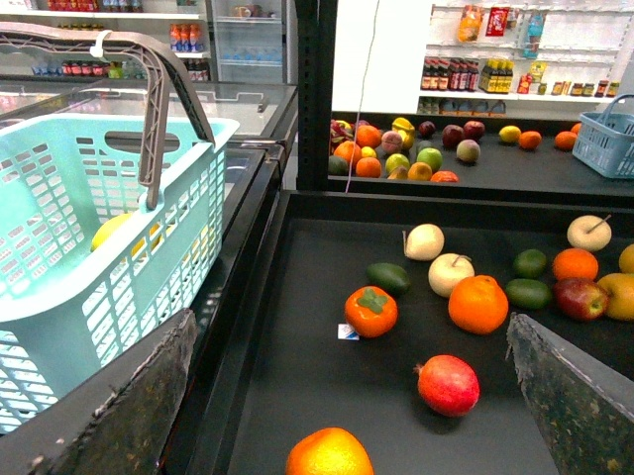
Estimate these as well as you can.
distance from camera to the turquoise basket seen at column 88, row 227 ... 57.6 cm.
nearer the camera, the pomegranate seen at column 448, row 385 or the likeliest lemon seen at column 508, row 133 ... The pomegranate.
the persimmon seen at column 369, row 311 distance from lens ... 63.5 cm.
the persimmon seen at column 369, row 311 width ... 8.7 cm.
